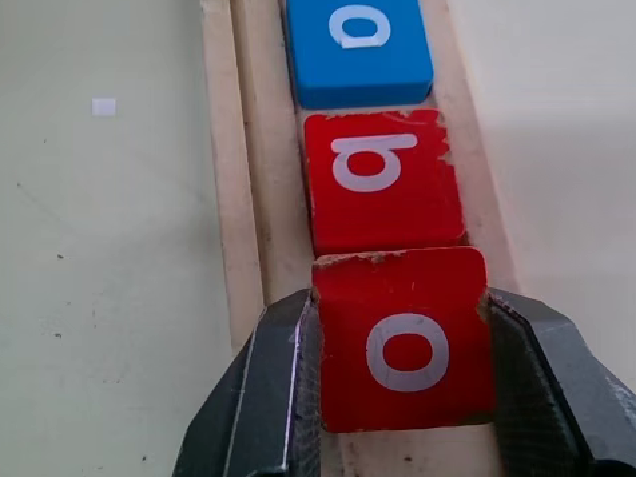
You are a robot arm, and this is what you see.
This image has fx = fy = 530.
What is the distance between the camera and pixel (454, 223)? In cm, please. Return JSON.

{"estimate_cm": 11}

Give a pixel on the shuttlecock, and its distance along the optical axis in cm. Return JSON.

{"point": null, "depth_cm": null}

